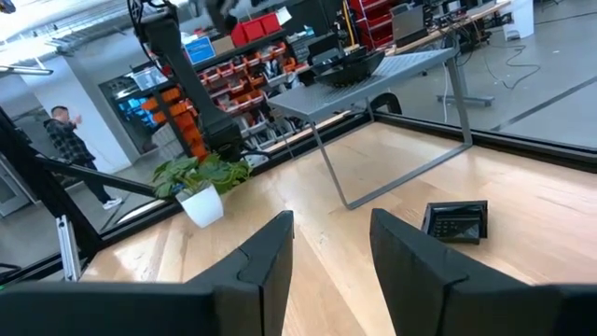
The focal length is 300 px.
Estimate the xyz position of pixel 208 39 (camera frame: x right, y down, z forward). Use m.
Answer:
(-0.634, -0.903, 2.078)

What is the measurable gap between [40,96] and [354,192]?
536.2 centimetres

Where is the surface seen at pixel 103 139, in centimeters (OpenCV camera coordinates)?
(-301.7, -47.0, 458.4)

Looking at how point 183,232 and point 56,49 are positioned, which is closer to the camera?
point 183,232

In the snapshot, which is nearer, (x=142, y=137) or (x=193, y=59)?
(x=193, y=59)

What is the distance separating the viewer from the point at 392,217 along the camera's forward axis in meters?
0.096

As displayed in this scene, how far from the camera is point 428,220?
33.9 cm

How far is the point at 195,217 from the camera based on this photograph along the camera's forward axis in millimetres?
562

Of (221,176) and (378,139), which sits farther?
(378,139)

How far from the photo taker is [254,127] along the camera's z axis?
91.95 inches

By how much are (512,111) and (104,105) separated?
5.178 m

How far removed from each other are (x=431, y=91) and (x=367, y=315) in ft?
11.973

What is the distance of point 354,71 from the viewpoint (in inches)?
17.14

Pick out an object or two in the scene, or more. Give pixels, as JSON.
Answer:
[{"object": "person", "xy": [64, 140]}]

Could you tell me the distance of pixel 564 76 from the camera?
261.1 centimetres

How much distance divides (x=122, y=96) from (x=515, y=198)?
5363 millimetres

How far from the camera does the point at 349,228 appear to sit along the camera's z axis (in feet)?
1.336

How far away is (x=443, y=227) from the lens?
1.072ft
